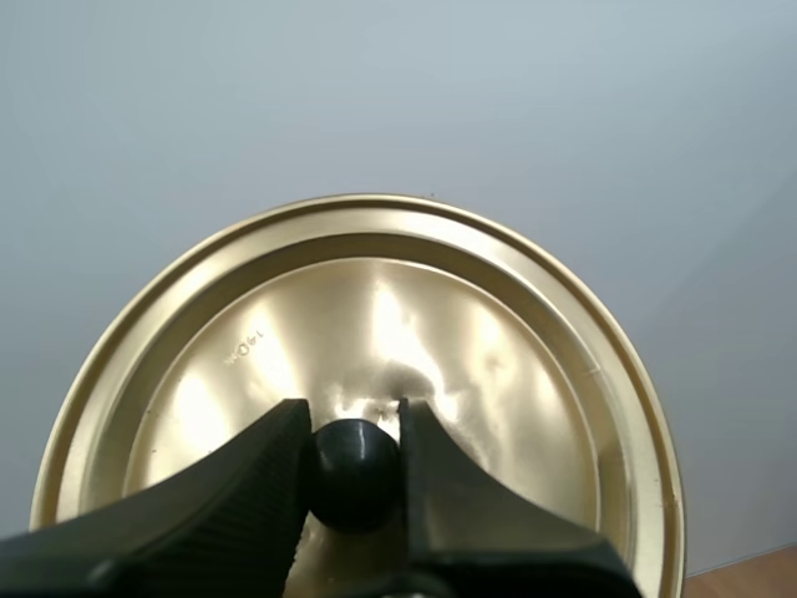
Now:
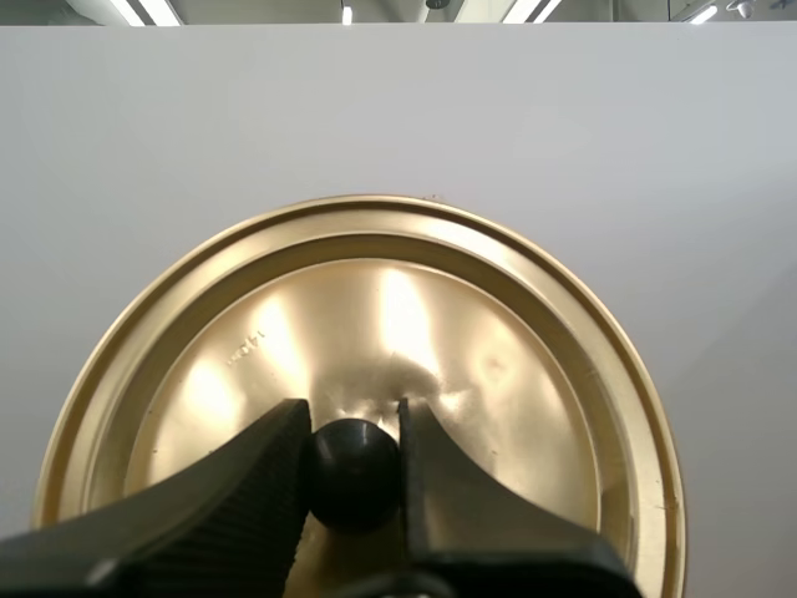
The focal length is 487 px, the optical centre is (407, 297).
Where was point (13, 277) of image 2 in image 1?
out of view
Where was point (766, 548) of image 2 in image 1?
[774, 421]
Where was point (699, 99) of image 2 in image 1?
out of view
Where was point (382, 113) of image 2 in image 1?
out of view
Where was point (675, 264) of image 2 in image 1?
[706, 126]
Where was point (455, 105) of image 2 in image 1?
out of view
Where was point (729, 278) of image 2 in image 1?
[763, 139]
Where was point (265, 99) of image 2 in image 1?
out of view
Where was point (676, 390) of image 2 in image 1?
[700, 270]
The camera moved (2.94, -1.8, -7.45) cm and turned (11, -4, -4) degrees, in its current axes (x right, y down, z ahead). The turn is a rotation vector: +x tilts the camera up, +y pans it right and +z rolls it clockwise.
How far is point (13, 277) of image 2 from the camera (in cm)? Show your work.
Same point in image 1: out of view, so can't triangulate
Depth ≈ 45.4 cm
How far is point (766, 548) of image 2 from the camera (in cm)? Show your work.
Same point in image 1: (774, 421)
Lens distortion: small
With the camera's turn undone = (774, 421) rotated by (-11, 4, 4) degrees = (849, 570)
Parallax in x = 849 − 766 = 83 px
Pixels from centre = 849 − 407 = 442 px
Depth = (focal length × move right − pixels from centre × move ahead) / parallax = (487 × 2.94 − 442 × (-7.45)) / 83 = (1431.78 − (-3292.9)) / 83 = 4724.68 / 83 = 56.9 cm
